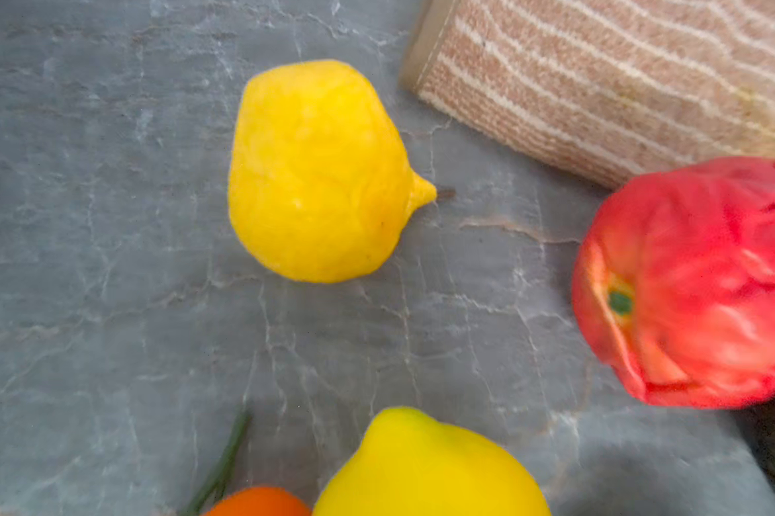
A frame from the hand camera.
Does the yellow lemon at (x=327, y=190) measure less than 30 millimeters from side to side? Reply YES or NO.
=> NO.
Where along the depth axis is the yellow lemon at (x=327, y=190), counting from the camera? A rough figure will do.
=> 11 centimeters.
